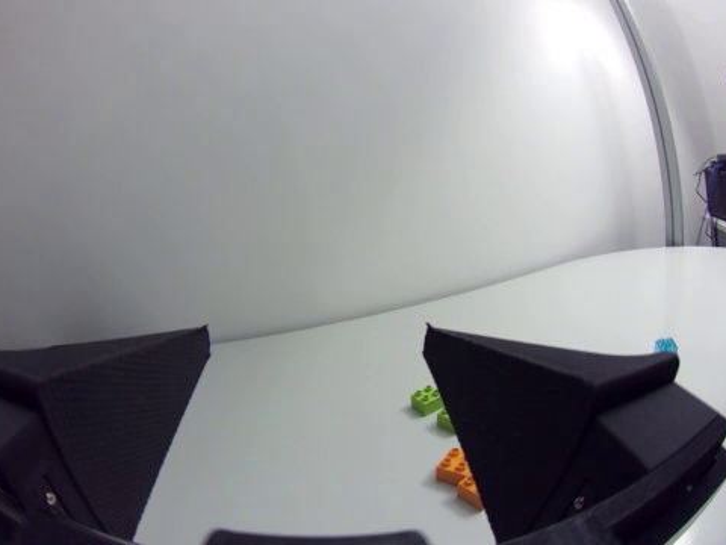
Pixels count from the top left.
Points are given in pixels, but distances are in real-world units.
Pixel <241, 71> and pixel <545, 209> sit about 34.8 inches from each other.
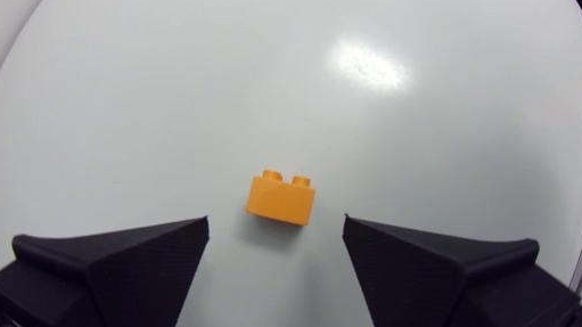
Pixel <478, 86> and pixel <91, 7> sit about 16.1 inches from each other.
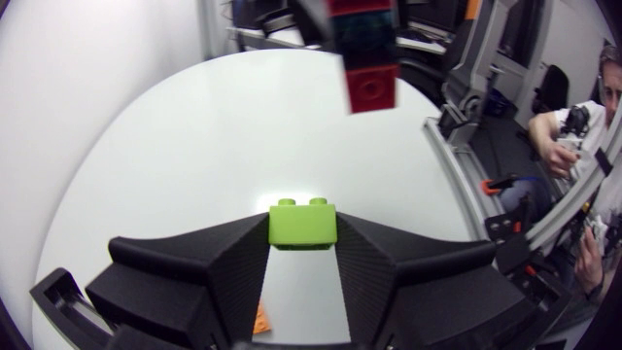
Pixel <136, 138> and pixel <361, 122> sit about 21.6 inches from each other.
